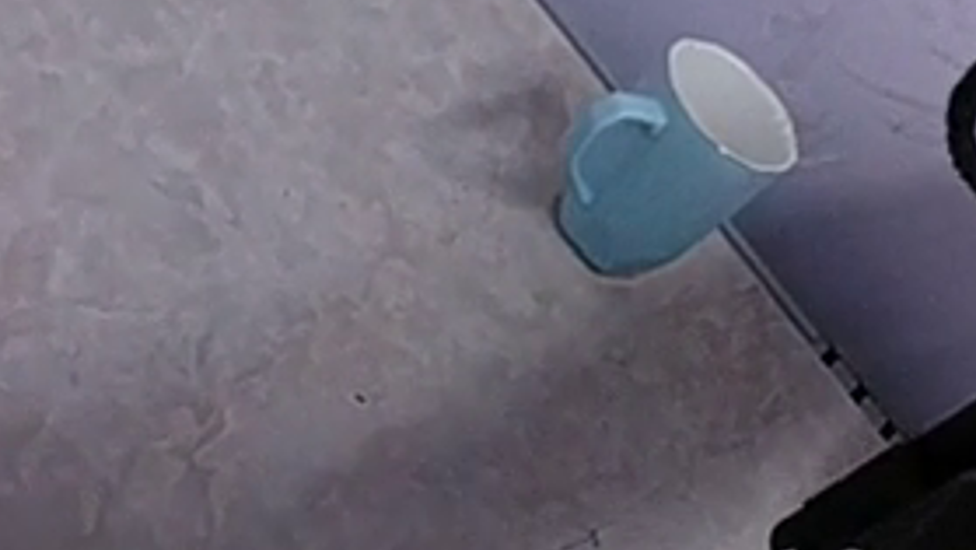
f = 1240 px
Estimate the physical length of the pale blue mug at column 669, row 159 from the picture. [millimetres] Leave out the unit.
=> 127
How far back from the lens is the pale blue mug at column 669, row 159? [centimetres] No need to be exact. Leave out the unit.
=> 58
